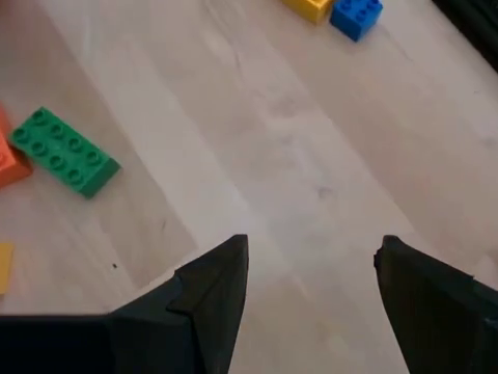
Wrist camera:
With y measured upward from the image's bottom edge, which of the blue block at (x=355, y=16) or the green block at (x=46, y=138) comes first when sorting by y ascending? the green block
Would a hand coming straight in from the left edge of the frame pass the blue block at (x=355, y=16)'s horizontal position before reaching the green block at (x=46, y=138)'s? no
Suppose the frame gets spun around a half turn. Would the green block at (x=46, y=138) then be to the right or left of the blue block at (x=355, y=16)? right
